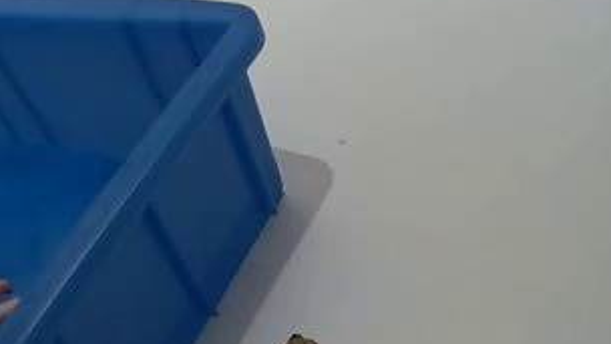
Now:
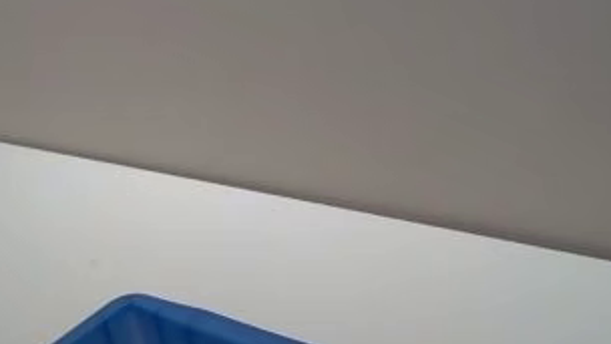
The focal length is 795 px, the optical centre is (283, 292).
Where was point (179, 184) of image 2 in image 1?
out of view
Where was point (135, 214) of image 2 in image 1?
out of view
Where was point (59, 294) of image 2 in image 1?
out of view
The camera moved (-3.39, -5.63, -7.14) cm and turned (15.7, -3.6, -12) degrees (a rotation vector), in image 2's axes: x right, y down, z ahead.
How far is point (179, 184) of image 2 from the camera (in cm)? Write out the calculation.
Same point in image 1: out of view, so can't triangulate
Depth by eye ≈ 68.7 cm
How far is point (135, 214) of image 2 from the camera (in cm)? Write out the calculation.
Same point in image 1: out of view, so can't triangulate
Depth by eye ≈ 65.5 cm
